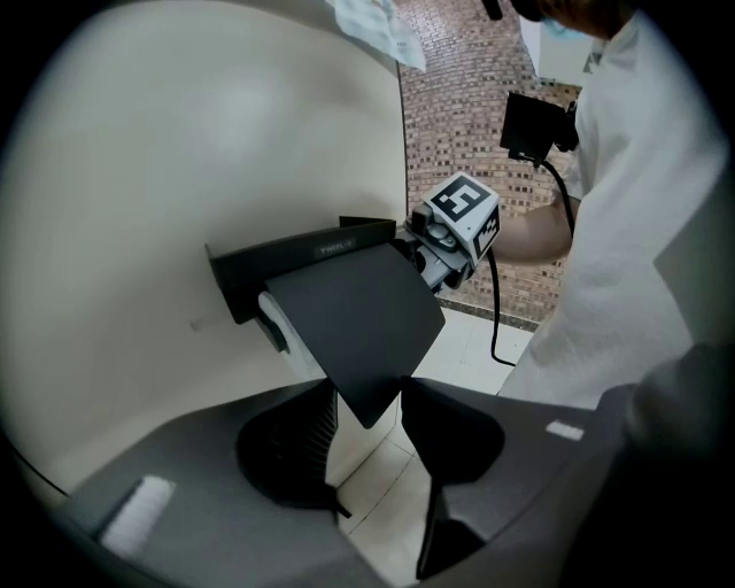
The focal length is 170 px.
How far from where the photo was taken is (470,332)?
6.065ft

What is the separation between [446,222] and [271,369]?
0.299m

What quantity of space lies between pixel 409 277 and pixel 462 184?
145 millimetres

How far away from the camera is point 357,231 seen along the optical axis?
0.409ft

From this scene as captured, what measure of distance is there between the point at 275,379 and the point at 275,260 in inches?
8.35

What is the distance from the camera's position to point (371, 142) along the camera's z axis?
0.250 m

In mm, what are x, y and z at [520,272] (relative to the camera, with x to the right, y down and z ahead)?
(1834, -235, 1640)

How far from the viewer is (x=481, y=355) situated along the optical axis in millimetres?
1540

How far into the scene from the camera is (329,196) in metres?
0.224

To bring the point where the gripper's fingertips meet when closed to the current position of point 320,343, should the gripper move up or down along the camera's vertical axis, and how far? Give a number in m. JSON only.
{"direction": "up", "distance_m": 0.024}

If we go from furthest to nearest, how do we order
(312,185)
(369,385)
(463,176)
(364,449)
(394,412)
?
(394,412)
(364,449)
(312,185)
(463,176)
(369,385)

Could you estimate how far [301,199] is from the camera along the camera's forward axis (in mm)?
196

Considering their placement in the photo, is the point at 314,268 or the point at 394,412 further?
the point at 394,412

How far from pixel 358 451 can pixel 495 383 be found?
4.533ft

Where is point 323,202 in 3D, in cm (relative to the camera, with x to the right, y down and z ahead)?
(-6.0, -12.5, 22.0)

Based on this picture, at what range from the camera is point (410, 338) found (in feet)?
0.391

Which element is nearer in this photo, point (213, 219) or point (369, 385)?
point (369, 385)

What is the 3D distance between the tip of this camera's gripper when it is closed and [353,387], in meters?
0.023

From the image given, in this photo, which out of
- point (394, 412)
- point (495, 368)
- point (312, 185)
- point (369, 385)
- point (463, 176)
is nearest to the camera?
point (369, 385)

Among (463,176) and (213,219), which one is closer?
(213,219)

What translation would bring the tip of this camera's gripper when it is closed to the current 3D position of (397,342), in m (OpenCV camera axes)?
(0.014, -0.019, 0.004)

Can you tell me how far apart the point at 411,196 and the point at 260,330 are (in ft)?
6.829

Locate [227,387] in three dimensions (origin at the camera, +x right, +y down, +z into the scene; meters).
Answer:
(-0.178, 0.123, 0.170)

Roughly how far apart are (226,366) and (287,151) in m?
0.272

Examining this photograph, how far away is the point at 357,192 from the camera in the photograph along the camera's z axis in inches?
10.26

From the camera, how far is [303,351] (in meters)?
0.109

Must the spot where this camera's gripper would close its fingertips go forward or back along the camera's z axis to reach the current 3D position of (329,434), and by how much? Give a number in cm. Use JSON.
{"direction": "back", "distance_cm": 2.9}
